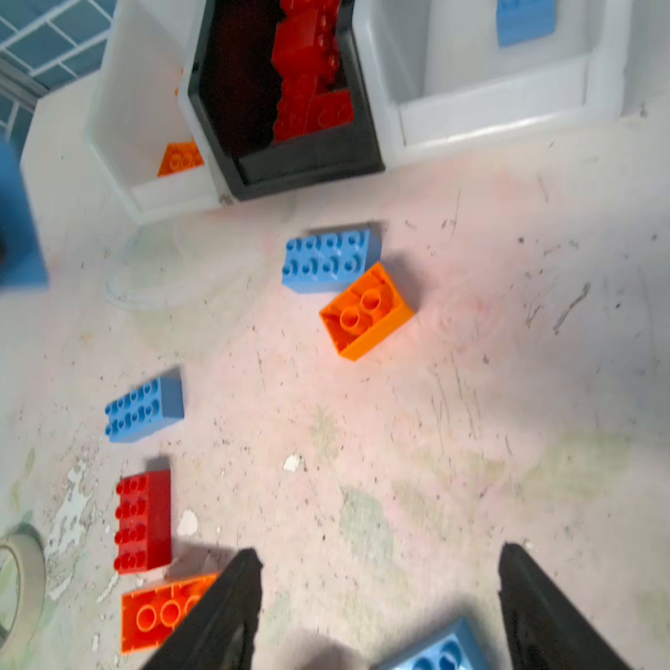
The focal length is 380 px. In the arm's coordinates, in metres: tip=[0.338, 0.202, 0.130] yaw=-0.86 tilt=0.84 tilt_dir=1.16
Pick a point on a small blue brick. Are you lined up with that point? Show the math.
Small blue brick: pixel (332, 259)
Going straight down, the gripper lands at: (471, 510)
Gap right in the picture ~ -0.073 m
Gap up in the picture ~ 0.138 m
Picture right, in the arm's axes = (cos(yaw), sin(yaw)) = (cos(-0.86), sin(-0.86)) = (0.652, -0.758)
Picture up, in the arm's axes = (-sin(yaw), cos(yaw)) = (0.758, 0.652)
Move = gap right * picture right + gap up * picture up = -0.073 * (0.652, -0.758) + 0.138 * (0.758, 0.652) = (0.057, 0.145) m
New position = tip + move = (0.338, 0.202) + (0.057, 0.145) = (0.395, 0.347) m
Length of the move = sqrt(0.057**2 + 0.145**2) = 0.156 m
Lined up (within 0.02 m)? 0.156 >= 0.02, so no
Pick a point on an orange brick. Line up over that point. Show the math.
Orange brick: pixel (369, 310)
Going straight down, the gripper lands at: (471, 510)
Gap right in the picture ~ -0.047 m
Gap up in the picture ~ 0.103 m
Picture right, in the arm's axes = (cos(yaw), sin(yaw)) = (cos(-0.86), sin(-0.86)) = (0.652, -0.758)
Picture up, in the arm's axes = (-sin(yaw), cos(yaw)) = (0.758, 0.652)
Move = gap right * picture right + gap up * picture up = -0.047 * (0.652, -0.758) + 0.103 * (0.758, 0.652) = (0.047, 0.103) m
New position = tip + move = (0.338, 0.202) + (0.047, 0.103) = (0.385, 0.305) m
Length of the move = sqrt(0.047**2 + 0.103**2) = 0.113 m
Lined up before the move (within 0.02 m)? 0.113 >= 0.02, so no
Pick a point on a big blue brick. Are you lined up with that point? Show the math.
Big blue brick: pixel (518, 24)
Going straight down, the gripper lands at: (471, 510)
Gap right in the picture ~ 0.050 m
Gap up in the picture ~ 0.259 m
Picture right, in the arm's axes = (cos(yaw), sin(yaw)) = (cos(-0.86), sin(-0.86)) = (0.652, -0.758)
Picture up, in the arm's axes = (-sin(yaw), cos(yaw)) = (0.758, 0.652)
Move = gap right * picture right + gap up * picture up = 0.050 * (0.652, -0.758) + 0.259 * (0.758, 0.652) = (0.229, 0.131) m
New position = tip + move = (0.338, 0.202) + (0.229, 0.131) = (0.567, 0.333) m
Length of the move = sqrt(0.229**2 + 0.131**2) = 0.264 m
Lined up (within 0.02 m)? 0.264 >= 0.02, so no
